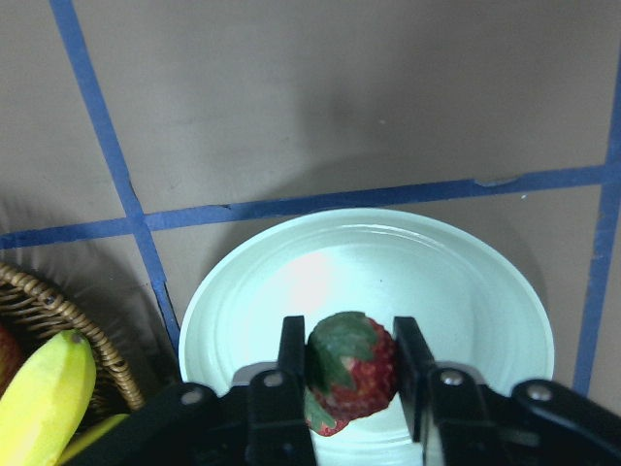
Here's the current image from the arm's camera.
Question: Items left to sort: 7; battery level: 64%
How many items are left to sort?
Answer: 7 items

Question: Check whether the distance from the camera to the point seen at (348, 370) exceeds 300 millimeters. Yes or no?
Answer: no

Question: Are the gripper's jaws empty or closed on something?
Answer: They are closed on a red and green object.

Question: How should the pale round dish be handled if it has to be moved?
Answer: Grip it by the rim and keep it level.

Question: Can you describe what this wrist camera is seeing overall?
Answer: A black two-fingered gripper holds a red and green object that looks like a strawberry above a pale round plate. The grey surface below is marked with lines of blue tape. A wicker basket with a yellow, banana-like item sits at the lower left.

